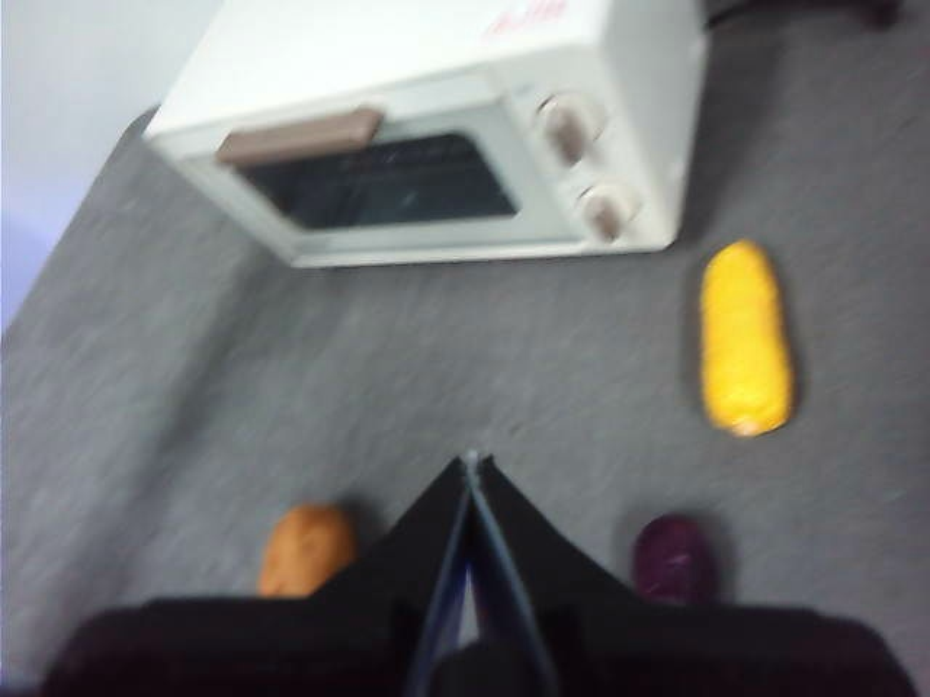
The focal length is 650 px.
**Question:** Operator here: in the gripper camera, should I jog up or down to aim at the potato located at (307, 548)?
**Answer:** Down, as the camera sees it.

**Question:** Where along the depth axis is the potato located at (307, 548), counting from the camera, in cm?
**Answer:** Close to 43.3 centimetres.

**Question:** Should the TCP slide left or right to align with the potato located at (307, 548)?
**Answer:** My answer: left.

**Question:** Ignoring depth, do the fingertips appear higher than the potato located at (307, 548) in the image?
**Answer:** Yes.

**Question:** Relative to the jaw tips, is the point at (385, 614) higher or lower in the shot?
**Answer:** The point at (385, 614) is lower in the shot.

